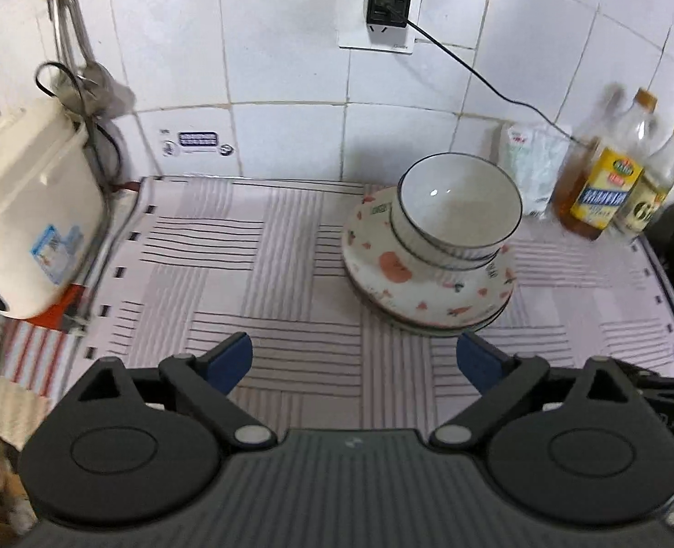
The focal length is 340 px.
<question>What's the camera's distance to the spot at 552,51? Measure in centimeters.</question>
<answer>It's about 29.2 cm away.</answer>
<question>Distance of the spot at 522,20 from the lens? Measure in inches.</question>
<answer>10.6 in from the camera.</answer>
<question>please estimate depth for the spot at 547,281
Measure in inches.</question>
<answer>It's about 15.5 in away.</answer>
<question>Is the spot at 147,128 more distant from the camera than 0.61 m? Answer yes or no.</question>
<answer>no</answer>
